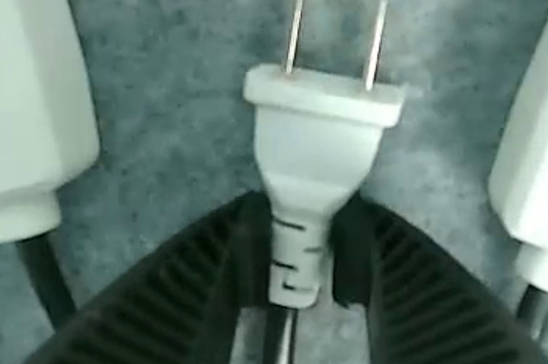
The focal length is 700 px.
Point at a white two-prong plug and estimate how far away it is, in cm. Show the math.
Pixel: (321, 122)
Opposite edges: (255, 119), (368, 170)
Span in the image = √((368 − 255)² + (170 − 119)²) = 124 px
Actual span ≈ 1.8 cm
Depth = focal length × actual span / span in the image = 700 × 1.8 / 124 = 10.2 cm
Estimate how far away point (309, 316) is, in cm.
11.1
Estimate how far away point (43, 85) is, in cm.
9.0
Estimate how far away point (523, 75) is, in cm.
10.1
